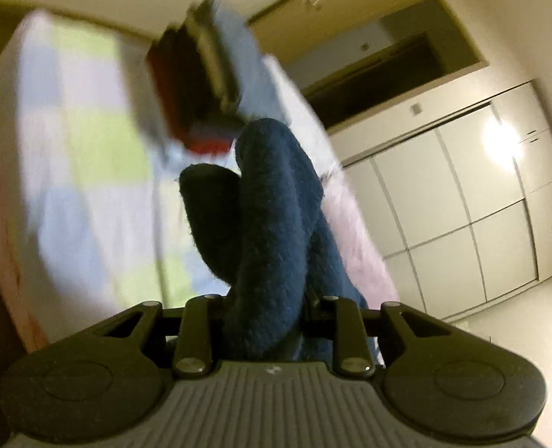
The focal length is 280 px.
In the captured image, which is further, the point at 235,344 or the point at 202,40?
the point at 202,40

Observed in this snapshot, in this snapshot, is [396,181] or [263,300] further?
[396,181]

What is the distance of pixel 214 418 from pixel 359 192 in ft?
7.915

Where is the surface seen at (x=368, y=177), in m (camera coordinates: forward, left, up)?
(2.268, -0.781, 0.393)

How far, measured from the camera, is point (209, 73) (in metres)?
0.455

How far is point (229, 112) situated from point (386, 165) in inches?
78.89

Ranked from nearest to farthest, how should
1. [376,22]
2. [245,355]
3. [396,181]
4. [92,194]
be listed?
1. [245,355]
2. [92,194]
3. [396,181]
4. [376,22]

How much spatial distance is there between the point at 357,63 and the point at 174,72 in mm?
3074

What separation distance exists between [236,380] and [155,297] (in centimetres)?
40.1

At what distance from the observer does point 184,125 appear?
1.653ft

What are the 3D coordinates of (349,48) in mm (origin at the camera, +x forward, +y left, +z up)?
(2794, -886, 2076)

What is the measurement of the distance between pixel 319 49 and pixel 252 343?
11.759ft

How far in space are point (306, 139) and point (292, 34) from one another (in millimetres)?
1494

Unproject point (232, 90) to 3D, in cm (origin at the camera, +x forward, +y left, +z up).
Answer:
(45.0, 7.6, 23.4)

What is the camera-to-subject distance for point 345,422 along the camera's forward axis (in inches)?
1.69

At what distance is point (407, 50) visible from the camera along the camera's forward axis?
103.96 inches

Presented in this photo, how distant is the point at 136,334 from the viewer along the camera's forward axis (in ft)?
0.228

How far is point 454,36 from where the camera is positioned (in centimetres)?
183.4

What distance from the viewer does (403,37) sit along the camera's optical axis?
2.536 meters

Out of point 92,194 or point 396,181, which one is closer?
point 92,194

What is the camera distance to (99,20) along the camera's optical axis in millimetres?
977

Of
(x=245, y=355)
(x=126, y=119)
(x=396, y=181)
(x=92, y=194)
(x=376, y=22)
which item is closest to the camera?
(x=245, y=355)

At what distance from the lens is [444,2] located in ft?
5.267
